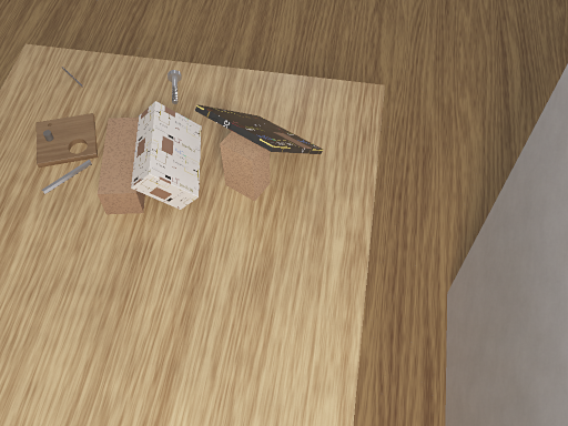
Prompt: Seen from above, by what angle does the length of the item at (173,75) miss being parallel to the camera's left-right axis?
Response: 84 degrees

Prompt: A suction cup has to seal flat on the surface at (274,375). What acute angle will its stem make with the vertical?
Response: 0 degrees

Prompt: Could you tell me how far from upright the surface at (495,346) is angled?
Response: 0 degrees

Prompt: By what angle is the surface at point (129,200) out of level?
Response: 90 degrees

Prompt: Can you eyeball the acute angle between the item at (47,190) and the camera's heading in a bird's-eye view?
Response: 47 degrees

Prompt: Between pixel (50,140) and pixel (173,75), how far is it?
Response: 0.190 metres

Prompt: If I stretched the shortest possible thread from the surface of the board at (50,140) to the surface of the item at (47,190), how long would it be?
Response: 0.005 metres

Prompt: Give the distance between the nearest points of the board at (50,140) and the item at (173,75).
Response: 0.107 metres

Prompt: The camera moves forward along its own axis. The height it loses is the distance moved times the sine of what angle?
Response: 57 degrees

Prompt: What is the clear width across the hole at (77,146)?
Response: 0.025 metres

